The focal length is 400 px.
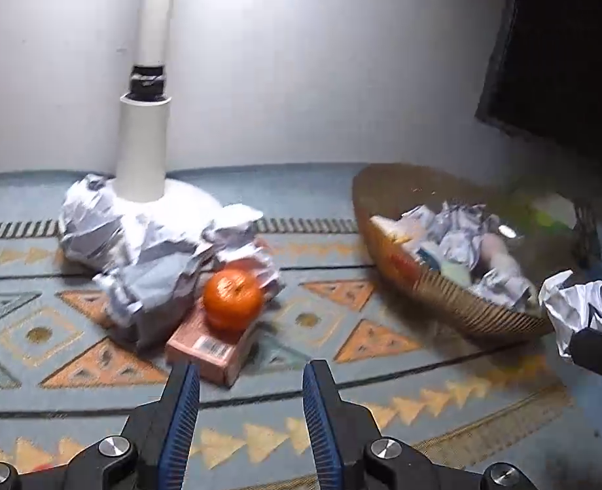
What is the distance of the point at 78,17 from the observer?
31.1 centimetres

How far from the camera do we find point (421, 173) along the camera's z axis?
0.48 metres

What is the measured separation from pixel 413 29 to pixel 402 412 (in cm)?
43.9

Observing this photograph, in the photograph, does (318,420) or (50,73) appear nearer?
(318,420)

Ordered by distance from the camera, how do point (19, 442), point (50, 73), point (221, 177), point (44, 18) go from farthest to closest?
point (221, 177) → point (50, 73) → point (44, 18) → point (19, 442)

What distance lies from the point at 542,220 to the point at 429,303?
1.347ft

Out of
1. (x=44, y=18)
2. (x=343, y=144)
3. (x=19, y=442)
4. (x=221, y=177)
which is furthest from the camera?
(x=343, y=144)

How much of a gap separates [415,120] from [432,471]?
0.52m

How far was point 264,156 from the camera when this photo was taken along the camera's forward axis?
1.572 ft

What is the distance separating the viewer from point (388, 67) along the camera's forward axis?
0.47 meters

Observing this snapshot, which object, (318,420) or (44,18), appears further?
(44,18)

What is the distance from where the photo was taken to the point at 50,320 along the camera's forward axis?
0.24m

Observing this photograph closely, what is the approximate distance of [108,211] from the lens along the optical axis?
27.4cm

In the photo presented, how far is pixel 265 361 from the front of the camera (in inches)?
10.50

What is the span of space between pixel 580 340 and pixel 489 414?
13.8 cm

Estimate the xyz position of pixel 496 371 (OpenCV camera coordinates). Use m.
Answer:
(0.175, 0.107, 0.313)

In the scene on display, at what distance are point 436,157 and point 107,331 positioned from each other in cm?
50.8

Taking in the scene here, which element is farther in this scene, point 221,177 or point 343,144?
point 343,144

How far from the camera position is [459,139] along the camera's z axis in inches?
22.48

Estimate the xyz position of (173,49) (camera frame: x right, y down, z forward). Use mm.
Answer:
(-126, -207, 370)

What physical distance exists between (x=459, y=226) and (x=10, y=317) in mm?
446

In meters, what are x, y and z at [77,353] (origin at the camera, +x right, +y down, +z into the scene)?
(-0.144, 0.070, 0.226)

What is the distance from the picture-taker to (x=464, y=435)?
0.810 feet
